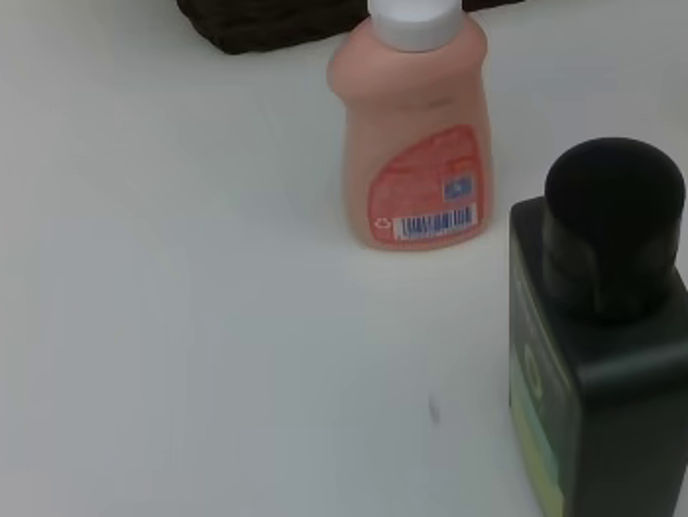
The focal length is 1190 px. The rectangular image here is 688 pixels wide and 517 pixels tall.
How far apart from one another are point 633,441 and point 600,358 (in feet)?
0.105

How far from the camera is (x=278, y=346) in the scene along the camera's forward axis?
1.420 ft

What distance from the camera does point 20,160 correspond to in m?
0.498

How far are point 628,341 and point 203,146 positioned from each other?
253 millimetres

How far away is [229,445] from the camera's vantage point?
41.0 cm

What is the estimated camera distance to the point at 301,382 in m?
0.423

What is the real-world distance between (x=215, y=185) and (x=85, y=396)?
10.4cm

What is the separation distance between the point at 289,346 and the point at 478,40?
0.128m

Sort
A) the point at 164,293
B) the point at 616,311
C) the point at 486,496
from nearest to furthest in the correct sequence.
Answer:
1. the point at 616,311
2. the point at 486,496
3. the point at 164,293

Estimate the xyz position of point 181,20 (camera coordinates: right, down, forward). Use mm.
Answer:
(-73, -106, 544)

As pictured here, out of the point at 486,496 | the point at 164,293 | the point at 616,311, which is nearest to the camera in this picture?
the point at 616,311

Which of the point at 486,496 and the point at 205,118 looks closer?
the point at 486,496

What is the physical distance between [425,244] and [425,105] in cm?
7.2

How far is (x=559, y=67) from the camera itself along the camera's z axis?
509 millimetres

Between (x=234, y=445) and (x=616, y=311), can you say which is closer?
(x=616, y=311)

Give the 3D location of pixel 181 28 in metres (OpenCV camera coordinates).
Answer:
(-0.072, -0.102, 0.541)

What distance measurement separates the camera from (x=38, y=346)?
0.441 metres

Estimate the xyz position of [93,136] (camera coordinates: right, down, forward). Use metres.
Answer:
(-0.104, -0.051, 0.504)

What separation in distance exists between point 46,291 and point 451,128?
0.167 m

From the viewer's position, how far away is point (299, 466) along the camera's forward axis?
40.2cm

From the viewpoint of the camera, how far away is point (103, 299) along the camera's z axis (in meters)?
0.452

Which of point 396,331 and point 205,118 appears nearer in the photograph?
point 396,331

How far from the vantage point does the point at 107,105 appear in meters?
0.514
